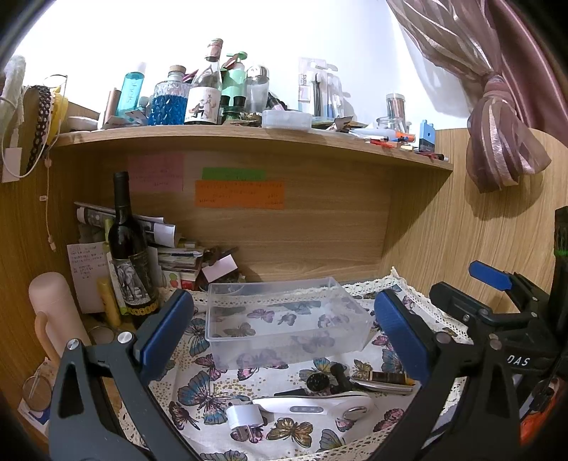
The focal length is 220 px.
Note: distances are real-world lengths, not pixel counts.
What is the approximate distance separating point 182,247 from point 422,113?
2.368 feet

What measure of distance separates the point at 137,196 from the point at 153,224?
0.158m

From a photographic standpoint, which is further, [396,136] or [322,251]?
[322,251]

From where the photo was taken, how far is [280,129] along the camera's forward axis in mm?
265

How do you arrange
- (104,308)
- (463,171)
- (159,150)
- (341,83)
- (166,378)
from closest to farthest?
(166,378) < (104,308) < (463,171) < (159,150) < (341,83)

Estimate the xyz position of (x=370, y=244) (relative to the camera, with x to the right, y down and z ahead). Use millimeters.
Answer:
(255, 45, 614)

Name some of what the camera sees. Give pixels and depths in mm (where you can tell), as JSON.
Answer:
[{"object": "clear plastic box", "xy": [288, 319]}, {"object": "tied curtain", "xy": [497, 142]}, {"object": "brown-and-metal folding knife", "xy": [385, 379], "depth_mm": 253}, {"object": "white tape roll", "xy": [245, 417]}, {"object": "dark wine bottle", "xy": [130, 255], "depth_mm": 282}, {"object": "pink flask", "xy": [53, 309]}]

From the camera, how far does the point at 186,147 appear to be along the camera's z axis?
388 millimetres

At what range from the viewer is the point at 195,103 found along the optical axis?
25.9 centimetres

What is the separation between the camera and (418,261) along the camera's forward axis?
47.4cm

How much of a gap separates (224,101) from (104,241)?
33.5cm

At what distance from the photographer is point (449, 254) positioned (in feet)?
1.238

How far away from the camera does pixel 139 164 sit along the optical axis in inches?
16.25

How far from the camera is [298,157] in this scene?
501 millimetres

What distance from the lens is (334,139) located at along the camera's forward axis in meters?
0.288

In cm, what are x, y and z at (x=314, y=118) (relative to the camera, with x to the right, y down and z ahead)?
(4.8, -17.9, 31.8)

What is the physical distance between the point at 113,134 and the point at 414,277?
0.685 meters

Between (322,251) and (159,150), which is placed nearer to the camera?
(159,150)
